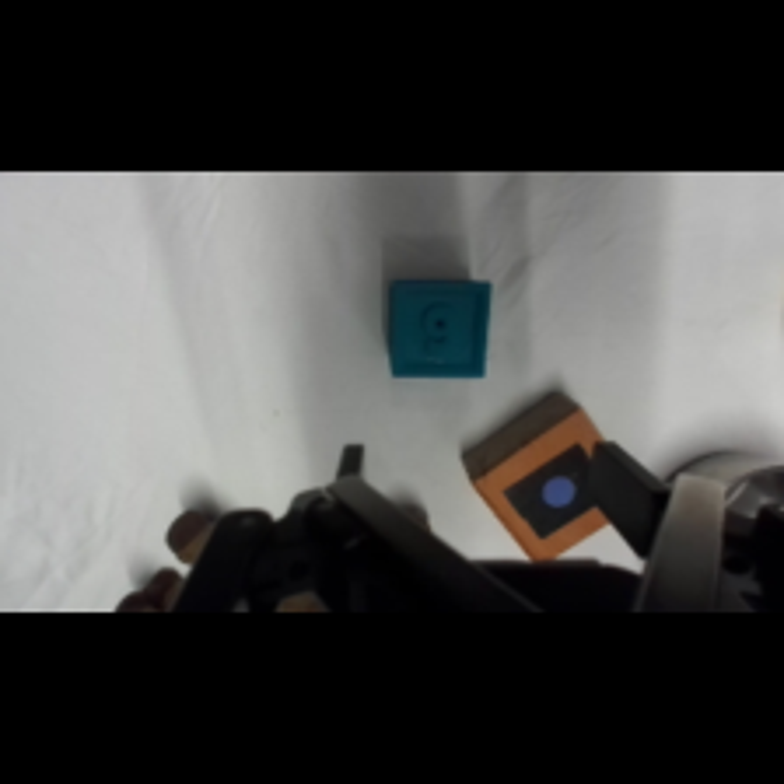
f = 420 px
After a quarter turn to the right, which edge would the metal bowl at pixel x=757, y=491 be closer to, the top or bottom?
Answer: bottom
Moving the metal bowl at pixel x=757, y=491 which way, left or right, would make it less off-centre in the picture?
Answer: left
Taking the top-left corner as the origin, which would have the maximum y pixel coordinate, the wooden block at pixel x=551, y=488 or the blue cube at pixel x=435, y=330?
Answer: the wooden block
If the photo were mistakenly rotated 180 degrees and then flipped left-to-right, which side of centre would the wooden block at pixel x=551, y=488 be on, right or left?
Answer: right
